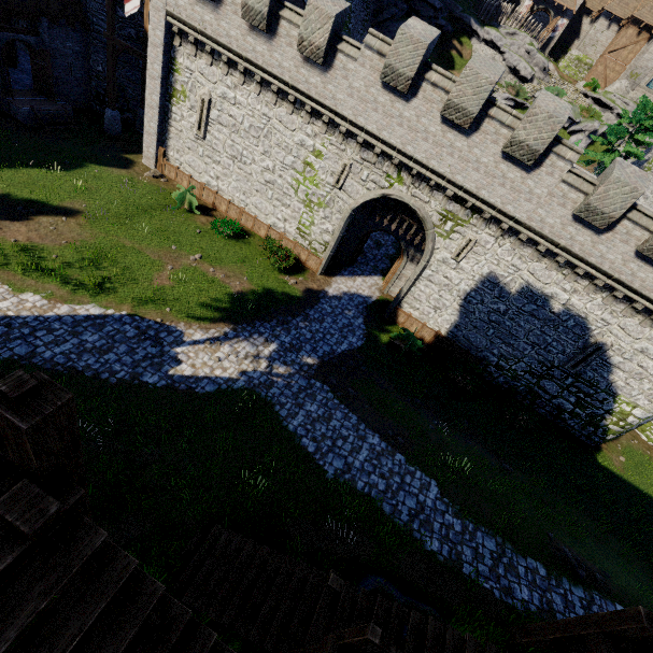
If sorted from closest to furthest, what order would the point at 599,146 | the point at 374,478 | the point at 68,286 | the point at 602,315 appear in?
the point at 374,478 < the point at 68,286 < the point at 602,315 < the point at 599,146

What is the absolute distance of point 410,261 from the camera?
21782mm

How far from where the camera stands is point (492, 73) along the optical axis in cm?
1335

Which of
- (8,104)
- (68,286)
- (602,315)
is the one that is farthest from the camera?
(8,104)

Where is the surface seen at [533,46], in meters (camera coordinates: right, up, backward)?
(23.94, 32.44, -40.22)

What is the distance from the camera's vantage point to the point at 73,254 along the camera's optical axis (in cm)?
1511

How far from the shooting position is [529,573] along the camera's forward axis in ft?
36.2

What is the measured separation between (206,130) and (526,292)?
19.7 metres

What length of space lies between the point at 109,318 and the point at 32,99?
57.4 ft

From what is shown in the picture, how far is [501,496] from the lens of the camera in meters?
13.6

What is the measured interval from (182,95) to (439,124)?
1435 centimetres

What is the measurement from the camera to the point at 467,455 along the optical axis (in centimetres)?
1514

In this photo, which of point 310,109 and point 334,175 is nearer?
point 310,109

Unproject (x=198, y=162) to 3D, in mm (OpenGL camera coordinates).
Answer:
(-7879, 10047, -21164)

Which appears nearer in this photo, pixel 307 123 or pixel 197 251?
pixel 307 123

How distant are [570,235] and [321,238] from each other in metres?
12.3

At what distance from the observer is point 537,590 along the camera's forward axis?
10667 mm

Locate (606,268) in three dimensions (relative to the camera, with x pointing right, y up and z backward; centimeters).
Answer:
(1241, 258, -1536)

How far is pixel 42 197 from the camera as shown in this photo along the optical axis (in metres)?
16.5

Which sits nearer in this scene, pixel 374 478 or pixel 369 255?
pixel 374 478

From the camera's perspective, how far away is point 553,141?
13.9 m

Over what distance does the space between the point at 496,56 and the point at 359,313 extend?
138 feet

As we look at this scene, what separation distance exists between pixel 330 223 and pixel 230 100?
27.2 feet
